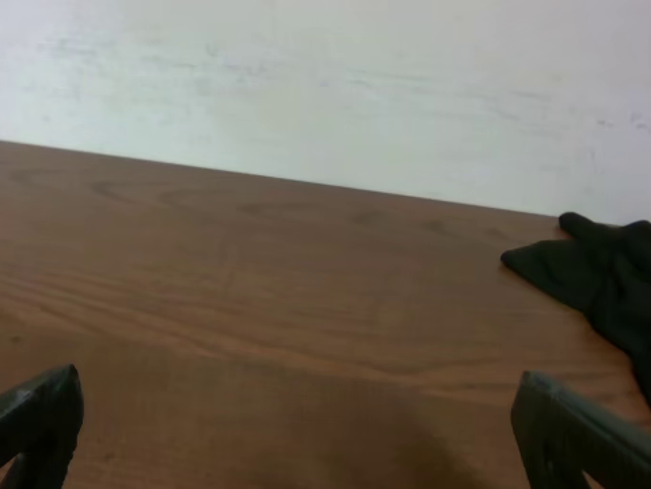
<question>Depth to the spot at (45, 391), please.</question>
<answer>Along the camera's viewing axis, the spot at (45, 391) is 7.9 centimetres out.</answer>
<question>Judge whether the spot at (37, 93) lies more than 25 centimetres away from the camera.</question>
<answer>yes</answer>
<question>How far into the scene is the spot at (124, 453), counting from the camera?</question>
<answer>The spot at (124, 453) has a depth from the camera of 24.8 centimetres.</answer>
